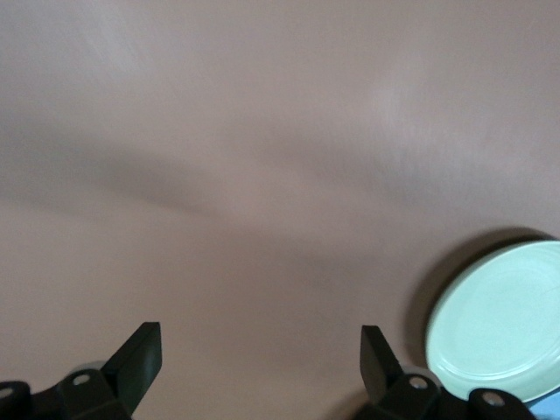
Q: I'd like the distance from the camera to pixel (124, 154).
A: 266 millimeters
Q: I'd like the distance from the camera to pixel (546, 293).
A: 343 millimeters
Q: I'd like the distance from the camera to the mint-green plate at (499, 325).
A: 351 millimeters
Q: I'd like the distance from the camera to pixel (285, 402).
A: 368 millimeters
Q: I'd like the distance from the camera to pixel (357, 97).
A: 271 millimeters
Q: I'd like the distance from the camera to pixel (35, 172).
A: 264 millimeters
